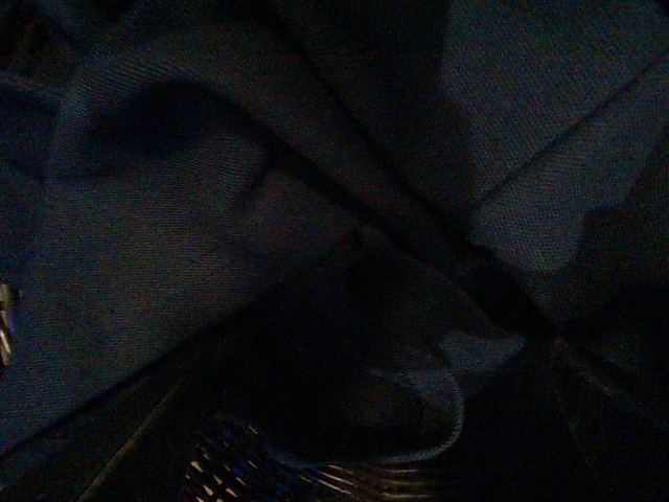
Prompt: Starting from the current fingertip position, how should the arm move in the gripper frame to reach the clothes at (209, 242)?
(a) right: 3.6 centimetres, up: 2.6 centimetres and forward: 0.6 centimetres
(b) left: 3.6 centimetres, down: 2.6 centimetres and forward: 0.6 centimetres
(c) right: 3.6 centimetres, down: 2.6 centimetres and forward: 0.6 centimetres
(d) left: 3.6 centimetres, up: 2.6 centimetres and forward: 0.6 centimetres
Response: d

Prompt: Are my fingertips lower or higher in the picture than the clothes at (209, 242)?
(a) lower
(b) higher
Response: a

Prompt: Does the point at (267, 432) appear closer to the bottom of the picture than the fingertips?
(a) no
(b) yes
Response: b

